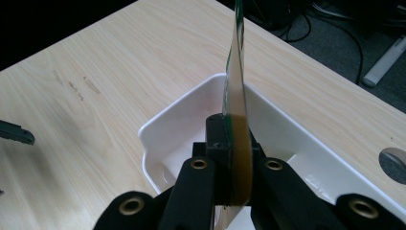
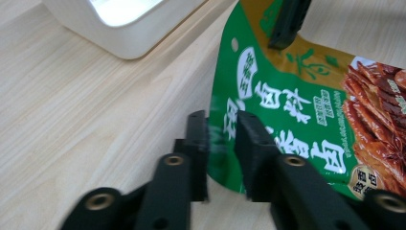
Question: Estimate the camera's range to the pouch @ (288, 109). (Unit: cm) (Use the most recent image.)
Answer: 17 centimetres

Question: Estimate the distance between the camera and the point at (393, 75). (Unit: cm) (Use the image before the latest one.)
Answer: 114 centimetres

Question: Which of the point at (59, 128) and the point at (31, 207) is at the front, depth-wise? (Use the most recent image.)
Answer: The point at (31, 207)

